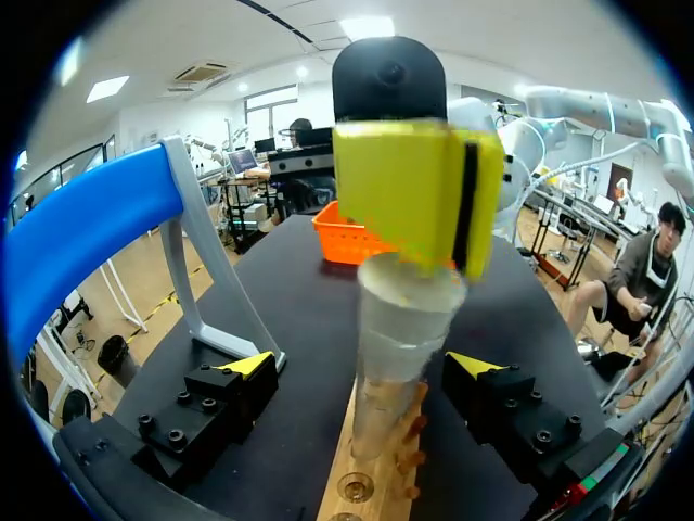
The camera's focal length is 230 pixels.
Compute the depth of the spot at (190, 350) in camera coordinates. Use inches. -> ~10.3 in.
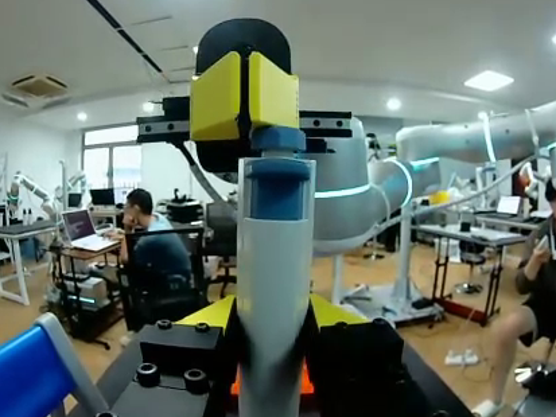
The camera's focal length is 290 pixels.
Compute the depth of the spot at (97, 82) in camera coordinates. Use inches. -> ~121.5 in.
